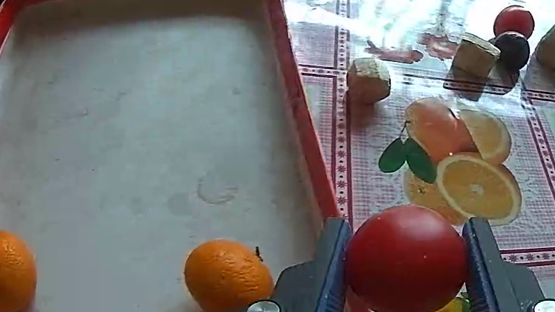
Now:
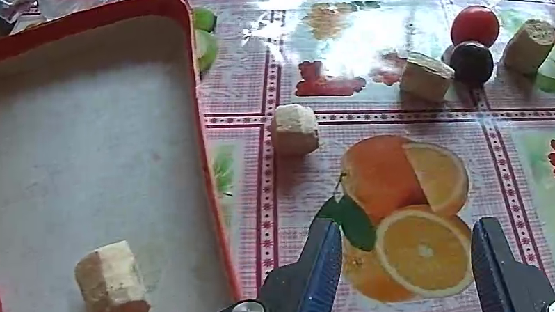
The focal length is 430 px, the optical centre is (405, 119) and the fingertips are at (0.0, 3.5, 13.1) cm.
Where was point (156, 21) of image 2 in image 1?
out of view
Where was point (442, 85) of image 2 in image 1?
[488, 63]
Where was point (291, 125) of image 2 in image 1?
[370, 71]
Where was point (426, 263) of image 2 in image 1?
[478, 198]
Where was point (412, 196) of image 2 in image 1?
[465, 145]
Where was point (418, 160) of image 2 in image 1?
[469, 119]
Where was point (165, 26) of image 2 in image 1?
out of view
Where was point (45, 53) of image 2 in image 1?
out of view
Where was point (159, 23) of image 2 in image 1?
out of view
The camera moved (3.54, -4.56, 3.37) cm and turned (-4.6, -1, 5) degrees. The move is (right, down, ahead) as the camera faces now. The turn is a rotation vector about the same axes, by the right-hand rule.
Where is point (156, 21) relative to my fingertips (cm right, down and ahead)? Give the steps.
In image 1: out of view, so can't triangulate
Depth by eye ≈ 24.0 cm
Right of the camera ≈ -16.1 cm
Down from the camera ≈ -6.3 cm
Offset = (right, down, depth) - fingertips = (-16.1, -6.3, 24.0) - (0.0, 3.5, 13.1) = (-16.1, -9.8, 10.9) cm
Between the fingers? no
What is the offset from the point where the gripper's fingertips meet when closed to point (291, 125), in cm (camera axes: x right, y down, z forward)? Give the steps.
In image 1: (370, 71)
Lens distortion: small
Corrected for the turn = (370, 71) rotated by (4.6, 1, -5) degrees = (372, 39)
Shift in y = 39 - 125 = -86 px
Pixels from centre = 39 - 119 = -80 px
Depth = (focal length * move down - pixels from centre * move ahead) / shift = (430 * (-4.56) - (-80) * 3.37) / (-86) = (-1960.8 - (-269.6)) / (-86) = -1691.2 / (-86) = 19.7 cm
Right of the camera = (x - centre x) * depth / focal length = (291 - 405) * 19.7 / 430 = -5.2 cm
Down from the camera = (y - centre y) * depth / focal length = (125 - 119) * 19.7 / 430 = 0.3 cm
Offset = (right, down, depth) - fingertips = (-5.2, 0.3, 19.7) - (0.0, 3.5, 13.1) = (-5.2, -3.2, 6.6) cm
Between the fingers? no
